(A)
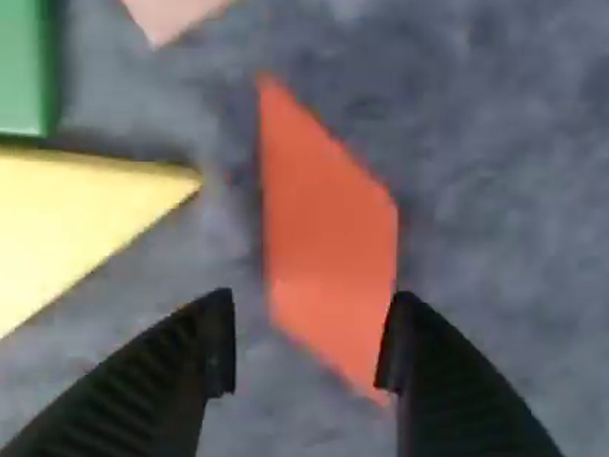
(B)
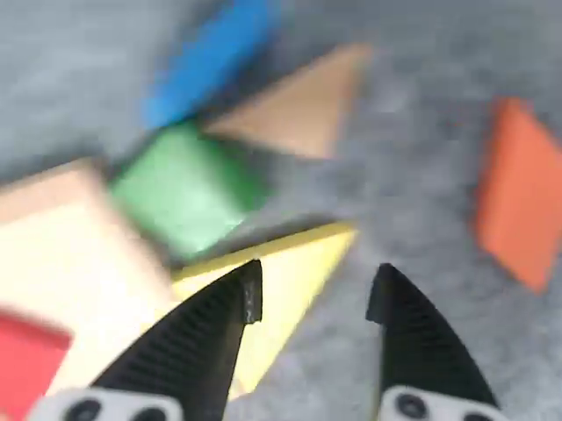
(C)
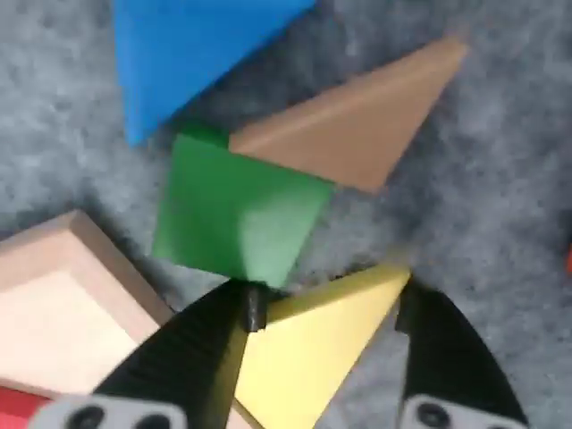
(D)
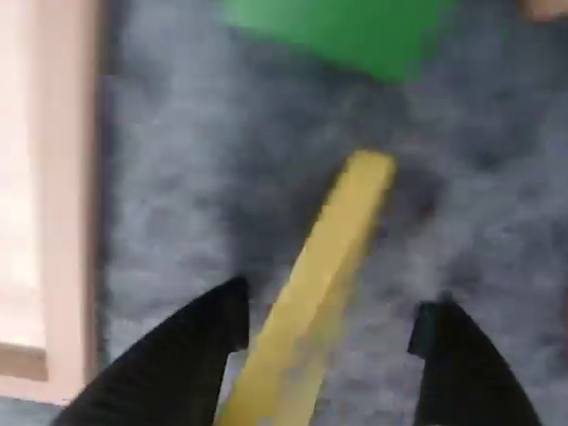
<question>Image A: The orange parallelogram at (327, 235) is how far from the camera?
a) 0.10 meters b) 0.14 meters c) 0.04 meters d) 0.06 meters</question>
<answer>b</answer>
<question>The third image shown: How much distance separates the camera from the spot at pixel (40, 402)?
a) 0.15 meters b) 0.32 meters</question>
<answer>a</answer>
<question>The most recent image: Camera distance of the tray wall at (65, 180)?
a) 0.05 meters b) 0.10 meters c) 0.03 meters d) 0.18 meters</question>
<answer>b</answer>
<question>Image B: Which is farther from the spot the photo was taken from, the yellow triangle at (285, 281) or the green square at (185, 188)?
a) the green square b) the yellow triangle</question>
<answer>b</answer>
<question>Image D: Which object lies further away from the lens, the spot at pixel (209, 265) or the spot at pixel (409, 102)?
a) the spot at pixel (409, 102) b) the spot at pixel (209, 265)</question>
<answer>b</answer>
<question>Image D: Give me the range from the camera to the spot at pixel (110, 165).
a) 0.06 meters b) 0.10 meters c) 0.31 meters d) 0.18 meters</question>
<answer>b</answer>
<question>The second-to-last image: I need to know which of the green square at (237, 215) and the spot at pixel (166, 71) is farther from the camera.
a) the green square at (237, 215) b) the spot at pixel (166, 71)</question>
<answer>a</answer>
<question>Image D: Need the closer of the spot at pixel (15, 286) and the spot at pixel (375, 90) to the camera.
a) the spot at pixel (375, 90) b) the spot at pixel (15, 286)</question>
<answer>a</answer>
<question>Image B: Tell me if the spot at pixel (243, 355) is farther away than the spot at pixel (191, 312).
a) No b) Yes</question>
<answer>b</answer>
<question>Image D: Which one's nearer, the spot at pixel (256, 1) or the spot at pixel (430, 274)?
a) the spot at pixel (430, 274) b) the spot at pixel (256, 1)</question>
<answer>b</answer>
